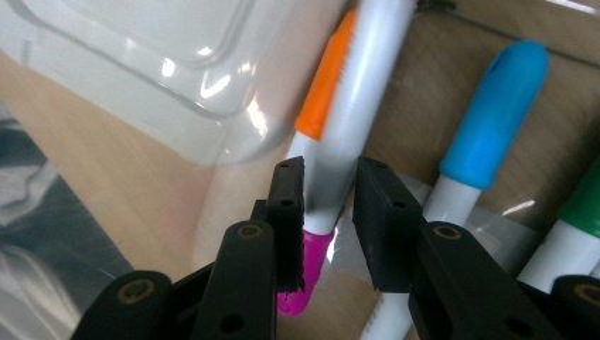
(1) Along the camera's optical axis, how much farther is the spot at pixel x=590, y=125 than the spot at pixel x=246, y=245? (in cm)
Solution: 4.2 centimetres
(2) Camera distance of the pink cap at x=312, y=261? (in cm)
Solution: 10.6 centimetres
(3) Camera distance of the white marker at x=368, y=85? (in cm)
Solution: 10.4 centimetres
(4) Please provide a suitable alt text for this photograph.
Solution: A black gripper is positioned among white markers with colourful caps, beside a clear plastic container.
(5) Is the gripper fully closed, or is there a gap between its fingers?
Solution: The gripper is not fully closed, as there is a gap between its fingers.
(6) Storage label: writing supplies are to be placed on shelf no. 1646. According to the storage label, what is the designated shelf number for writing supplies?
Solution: Shelf no. 1646
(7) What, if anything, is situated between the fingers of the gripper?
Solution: A white marker with a pink cap is between the gripper's fingers.
